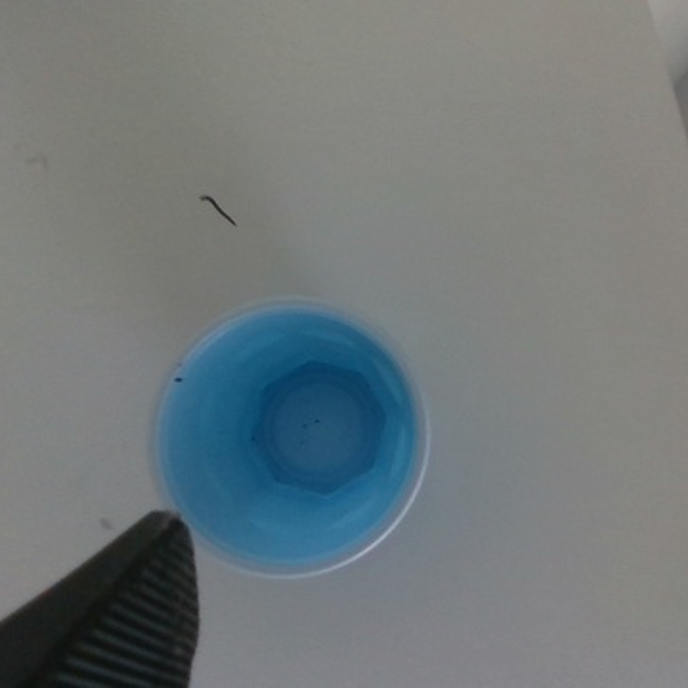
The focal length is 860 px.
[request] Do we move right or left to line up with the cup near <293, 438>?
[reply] Left
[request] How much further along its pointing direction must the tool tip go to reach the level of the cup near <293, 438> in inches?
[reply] Roughly 7.0 in
